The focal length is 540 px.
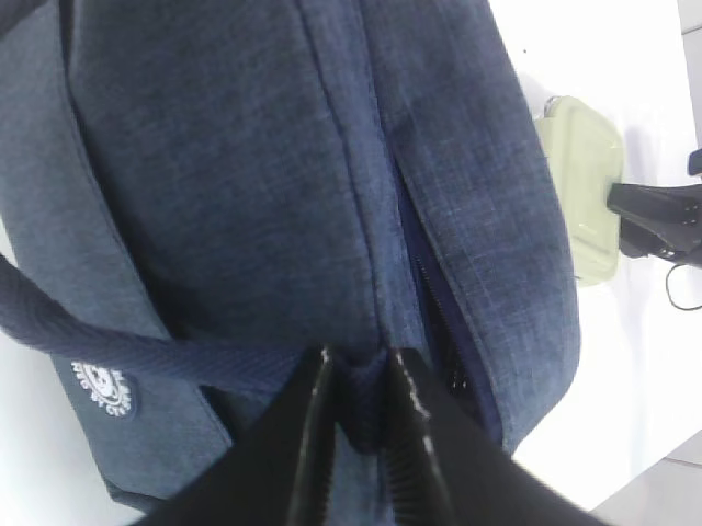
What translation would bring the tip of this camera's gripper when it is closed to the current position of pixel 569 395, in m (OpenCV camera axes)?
(0.188, 0.099, 0.355)

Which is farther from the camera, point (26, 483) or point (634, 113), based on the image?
point (634, 113)

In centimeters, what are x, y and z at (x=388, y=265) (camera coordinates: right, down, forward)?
(0.8, 0.4, 11.1)

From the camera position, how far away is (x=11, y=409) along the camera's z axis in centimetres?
23.7

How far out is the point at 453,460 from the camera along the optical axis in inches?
2.97

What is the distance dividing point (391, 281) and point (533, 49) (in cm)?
42.9

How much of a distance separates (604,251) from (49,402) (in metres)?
0.39

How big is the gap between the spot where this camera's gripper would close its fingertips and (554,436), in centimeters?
40.2

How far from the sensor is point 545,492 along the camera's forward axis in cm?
6.8

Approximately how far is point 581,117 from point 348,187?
0.38 m

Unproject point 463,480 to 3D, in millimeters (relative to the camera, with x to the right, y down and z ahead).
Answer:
(14, 31, 70)

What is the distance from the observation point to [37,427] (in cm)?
24.2

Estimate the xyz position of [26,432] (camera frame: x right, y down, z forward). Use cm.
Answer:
(-14.3, 8.2, 24.0)

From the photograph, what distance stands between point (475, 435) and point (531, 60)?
17.75 inches

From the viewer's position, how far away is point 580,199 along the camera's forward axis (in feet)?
1.38

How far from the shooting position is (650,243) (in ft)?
1.51

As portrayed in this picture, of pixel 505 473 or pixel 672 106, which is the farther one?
pixel 672 106

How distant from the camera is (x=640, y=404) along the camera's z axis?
545mm

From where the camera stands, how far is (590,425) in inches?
19.38

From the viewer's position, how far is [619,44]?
0.56 m

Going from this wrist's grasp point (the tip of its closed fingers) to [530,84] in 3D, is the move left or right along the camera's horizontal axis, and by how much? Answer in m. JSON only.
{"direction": "right", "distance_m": 0.151}

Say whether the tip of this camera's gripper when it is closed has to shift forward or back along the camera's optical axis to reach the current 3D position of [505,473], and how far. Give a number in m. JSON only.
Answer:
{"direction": "back", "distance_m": 0.048}

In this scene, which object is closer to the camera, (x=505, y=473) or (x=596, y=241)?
(x=505, y=473)

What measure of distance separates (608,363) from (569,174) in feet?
0.68

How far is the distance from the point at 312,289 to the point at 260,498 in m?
0.05

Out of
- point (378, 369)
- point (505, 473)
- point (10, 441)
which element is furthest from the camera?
point (10, 441)

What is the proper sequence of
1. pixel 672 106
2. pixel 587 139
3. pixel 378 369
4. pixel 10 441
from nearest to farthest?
pixel 378 369, pixel 10 441, pixel 587 139, pixel 672 106
